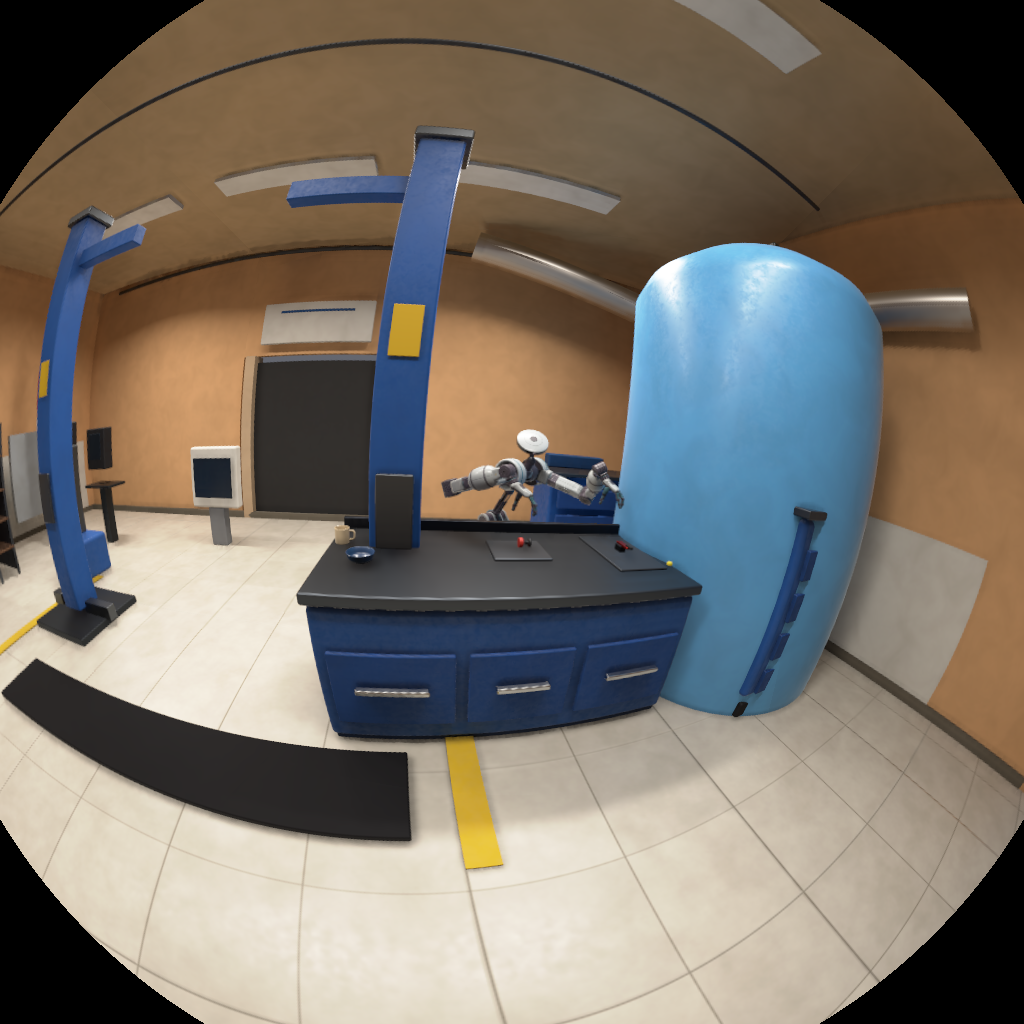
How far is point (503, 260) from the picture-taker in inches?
149.71

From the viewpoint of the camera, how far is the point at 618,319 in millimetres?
5343

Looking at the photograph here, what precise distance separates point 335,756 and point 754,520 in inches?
95.95

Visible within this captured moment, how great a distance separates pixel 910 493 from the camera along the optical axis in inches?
65.38

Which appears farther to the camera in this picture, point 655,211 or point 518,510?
point 518,510

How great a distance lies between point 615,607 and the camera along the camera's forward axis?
160.8 centimetres

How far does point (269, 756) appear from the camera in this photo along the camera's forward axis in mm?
1176

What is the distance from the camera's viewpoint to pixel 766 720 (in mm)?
1686

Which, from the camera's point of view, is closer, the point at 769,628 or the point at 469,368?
the point at 769,628

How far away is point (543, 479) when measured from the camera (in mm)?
2900

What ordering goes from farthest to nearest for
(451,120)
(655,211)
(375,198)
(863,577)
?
(655,211) > (863,577) > (451,120) > (375,198)

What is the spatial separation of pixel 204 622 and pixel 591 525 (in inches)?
124.86

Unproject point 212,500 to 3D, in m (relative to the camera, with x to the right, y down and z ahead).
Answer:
(-3.679, -0.141, 3.351)

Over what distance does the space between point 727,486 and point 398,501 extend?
1735 mm

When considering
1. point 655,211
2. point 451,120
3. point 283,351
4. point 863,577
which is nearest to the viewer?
point 451,120

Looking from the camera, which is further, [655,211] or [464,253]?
[464,253]

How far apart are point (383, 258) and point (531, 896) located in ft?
21.869

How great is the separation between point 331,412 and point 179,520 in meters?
3.216

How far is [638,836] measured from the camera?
1.057 metres

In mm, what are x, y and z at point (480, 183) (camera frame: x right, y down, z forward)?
(-335, -3493, 2691)

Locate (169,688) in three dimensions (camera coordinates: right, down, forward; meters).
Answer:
(-2.149, 1.108, 1.323)

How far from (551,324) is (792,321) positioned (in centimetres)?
439.7

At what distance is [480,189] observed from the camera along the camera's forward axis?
2891 mm
